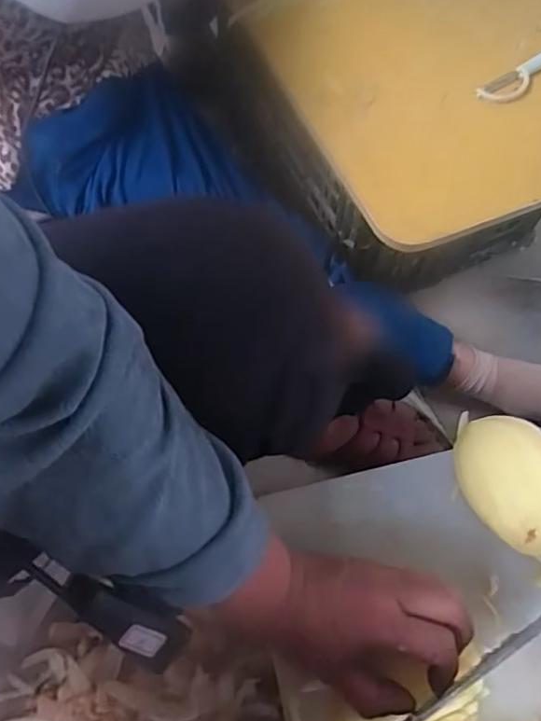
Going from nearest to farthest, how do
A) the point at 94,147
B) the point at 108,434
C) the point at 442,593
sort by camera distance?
the point at 108,434, the point at 442,593, the point at 94,147

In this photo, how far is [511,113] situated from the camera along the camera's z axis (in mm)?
624

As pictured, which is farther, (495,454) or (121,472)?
(495,454)

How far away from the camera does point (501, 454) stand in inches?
16.11

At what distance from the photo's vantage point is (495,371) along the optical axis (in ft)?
2.23

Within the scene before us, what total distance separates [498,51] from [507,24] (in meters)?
0.03

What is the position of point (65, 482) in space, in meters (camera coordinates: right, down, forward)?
(-0.087, 0.052, 0.250)

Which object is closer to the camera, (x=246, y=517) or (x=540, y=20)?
(x=246, y=517)

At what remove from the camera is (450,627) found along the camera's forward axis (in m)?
0.36

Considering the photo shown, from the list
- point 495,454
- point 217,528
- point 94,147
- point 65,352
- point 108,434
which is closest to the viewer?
point 65,352

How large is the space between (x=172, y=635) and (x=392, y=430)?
1.380 feet

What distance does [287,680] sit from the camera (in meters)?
0.38

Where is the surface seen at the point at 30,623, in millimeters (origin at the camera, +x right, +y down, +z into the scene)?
(-265, 290, 658)

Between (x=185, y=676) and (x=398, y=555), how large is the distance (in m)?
0.28

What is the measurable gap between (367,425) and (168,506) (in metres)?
0.43

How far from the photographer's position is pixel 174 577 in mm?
299

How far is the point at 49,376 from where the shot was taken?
0.691 ft

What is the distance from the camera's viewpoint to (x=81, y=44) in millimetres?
578

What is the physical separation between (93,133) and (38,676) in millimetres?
550

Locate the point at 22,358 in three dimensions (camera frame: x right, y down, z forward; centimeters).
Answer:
(-8.5, -0.1, 19.9)

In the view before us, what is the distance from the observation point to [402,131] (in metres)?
0.62

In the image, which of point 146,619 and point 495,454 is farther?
point 495,454
